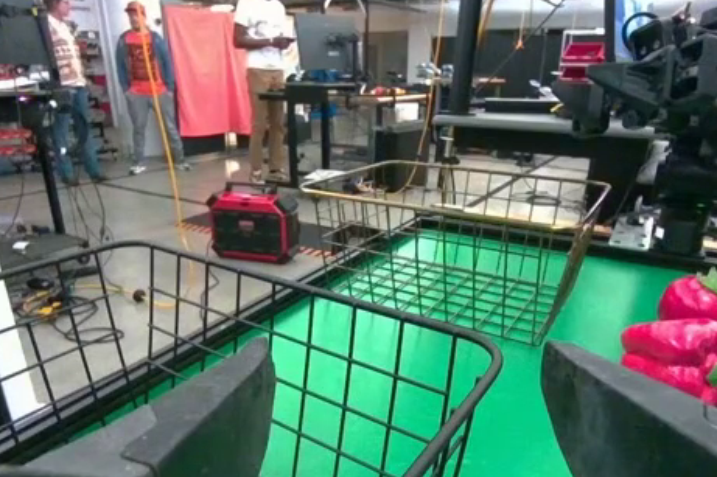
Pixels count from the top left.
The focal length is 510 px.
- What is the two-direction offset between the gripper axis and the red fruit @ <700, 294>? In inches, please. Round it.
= right 11 / down 4
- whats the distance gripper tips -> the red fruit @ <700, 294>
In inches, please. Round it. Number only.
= 17
